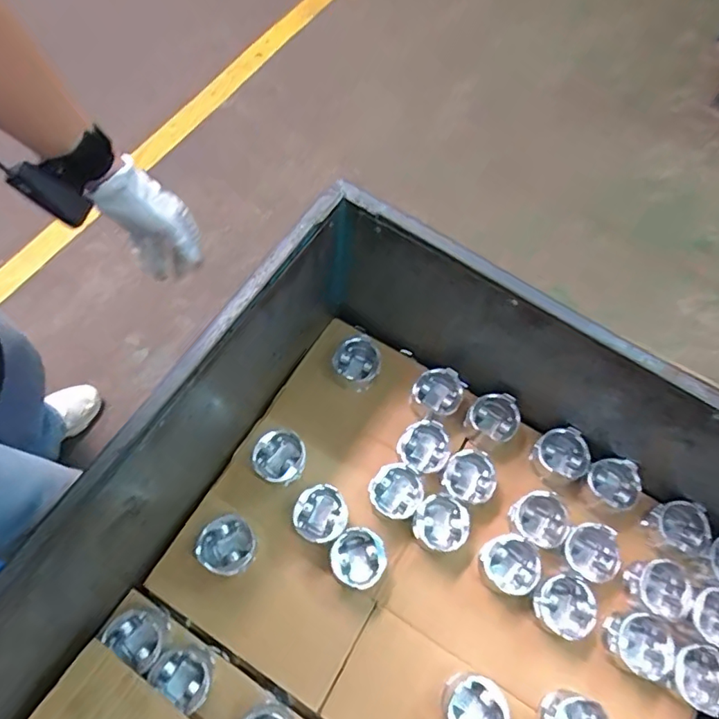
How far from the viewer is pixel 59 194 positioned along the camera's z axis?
501mm

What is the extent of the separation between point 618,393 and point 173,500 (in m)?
0.568

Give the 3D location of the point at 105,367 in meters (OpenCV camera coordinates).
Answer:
(-0.625, 0.020, 1.282)

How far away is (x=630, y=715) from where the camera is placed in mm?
654

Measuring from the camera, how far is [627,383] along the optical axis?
603 millimetres

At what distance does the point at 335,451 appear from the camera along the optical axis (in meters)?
0.786

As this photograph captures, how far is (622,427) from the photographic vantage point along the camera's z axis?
0.689 metres

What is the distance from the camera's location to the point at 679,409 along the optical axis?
1.913 ft

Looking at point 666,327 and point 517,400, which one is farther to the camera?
point 666,327

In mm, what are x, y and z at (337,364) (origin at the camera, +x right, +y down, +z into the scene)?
(-34, 7, 799)

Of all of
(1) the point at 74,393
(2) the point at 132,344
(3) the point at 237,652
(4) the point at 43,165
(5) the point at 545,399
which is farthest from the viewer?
(2) the point at 132,344

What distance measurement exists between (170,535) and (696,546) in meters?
0.738

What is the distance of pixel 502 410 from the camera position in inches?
31.18

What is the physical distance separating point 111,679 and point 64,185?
552 mm

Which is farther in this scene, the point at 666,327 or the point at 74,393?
the point at 666,327

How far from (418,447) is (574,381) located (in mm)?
237

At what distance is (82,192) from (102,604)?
485 mm

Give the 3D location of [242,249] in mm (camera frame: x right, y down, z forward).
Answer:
(-298, -279, 1320)

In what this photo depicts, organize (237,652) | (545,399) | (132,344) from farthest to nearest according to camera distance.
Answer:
(132,344), (545,399), (237,652)

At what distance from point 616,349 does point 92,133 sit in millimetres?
584

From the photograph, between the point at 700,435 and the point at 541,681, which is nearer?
the point at 700,435

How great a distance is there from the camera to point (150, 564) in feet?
2.352

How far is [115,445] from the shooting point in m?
0.482
